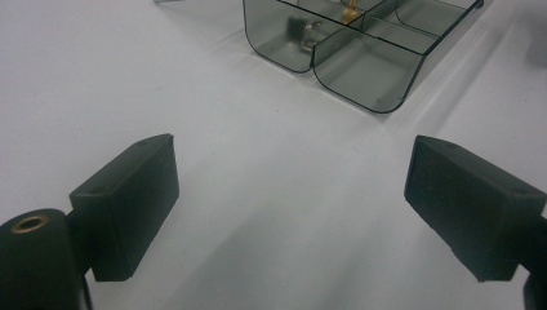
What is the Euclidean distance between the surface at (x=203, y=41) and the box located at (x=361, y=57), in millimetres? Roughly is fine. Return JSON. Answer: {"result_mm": 131}
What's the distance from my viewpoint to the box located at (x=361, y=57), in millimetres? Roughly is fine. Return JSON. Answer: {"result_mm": 153}
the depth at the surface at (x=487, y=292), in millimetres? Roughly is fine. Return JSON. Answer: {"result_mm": 108}
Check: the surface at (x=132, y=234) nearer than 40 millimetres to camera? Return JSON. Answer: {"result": false}
